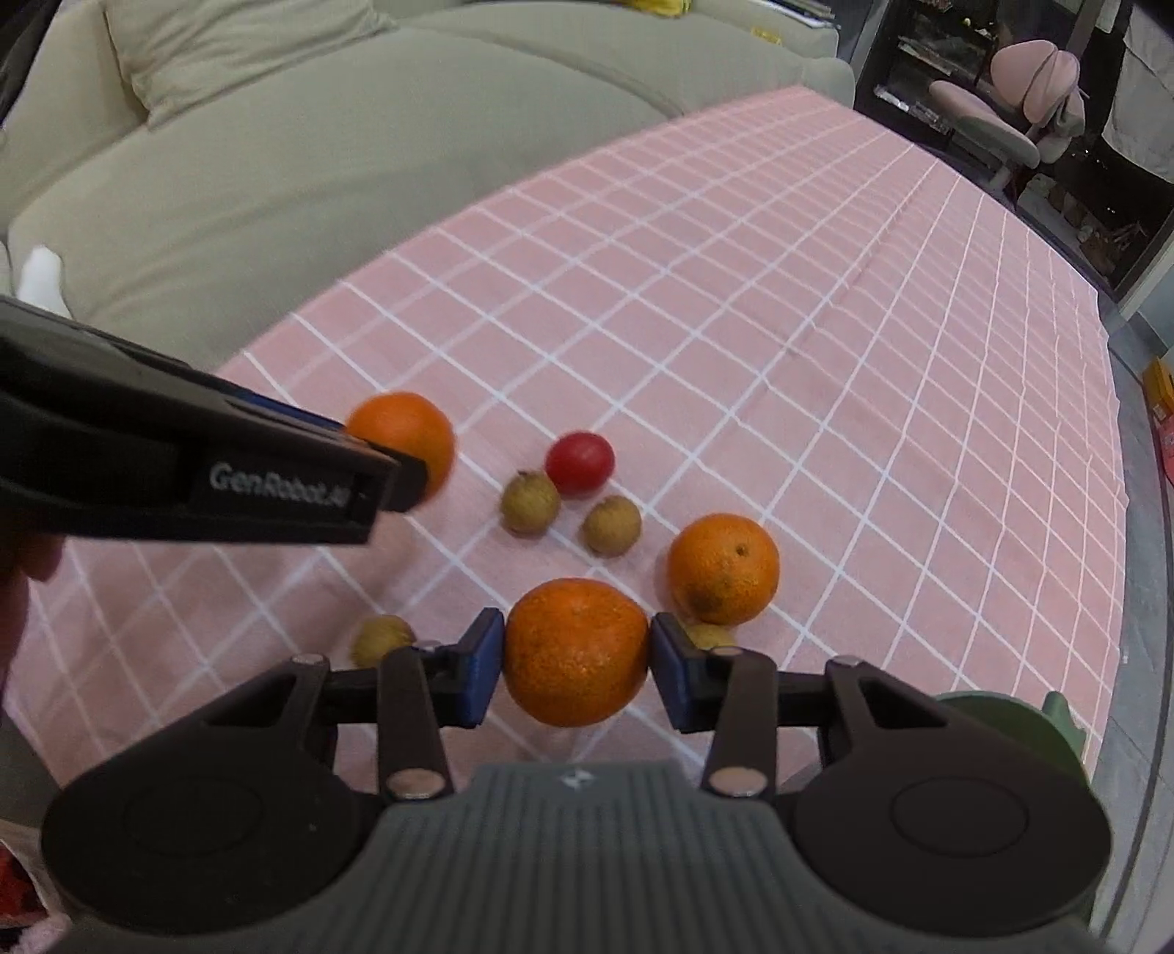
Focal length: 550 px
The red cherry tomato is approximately 0.029 meters in width.
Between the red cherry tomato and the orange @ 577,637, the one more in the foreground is the orange.
